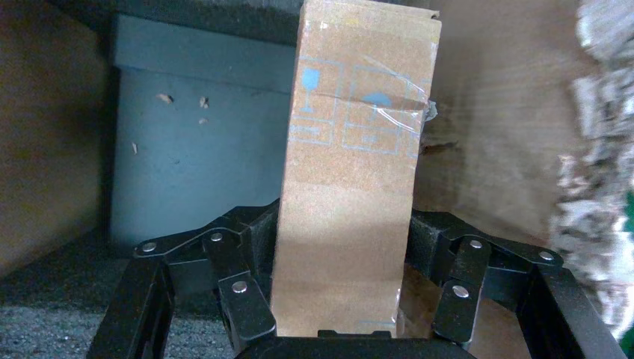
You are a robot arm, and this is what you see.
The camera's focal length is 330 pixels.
Question: i need the depth for pixel (351, 218)
(in cm) Format: JSON
Answer: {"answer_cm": 12.7}

Question: i need the depth for pixel (291, 245)
(in cm) Format: JSON
Answer: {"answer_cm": 12.8}

Question: i need the depth for pixel (556, 185)
(in cm) Format: JSON
Answer: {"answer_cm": 10.4}

Question: i need the depth for pixel (422, 249)
(in cm) Format: JSON
Answer: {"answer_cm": 12.9}

Question: i need the depth for pixel (540, 165)
(in cm) Format: JSON
Answer: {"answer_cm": 11.1}

Question: i need the depth for pixel (416, 121)
(in cm) Format: JSON
Answer: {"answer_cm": 12.3}

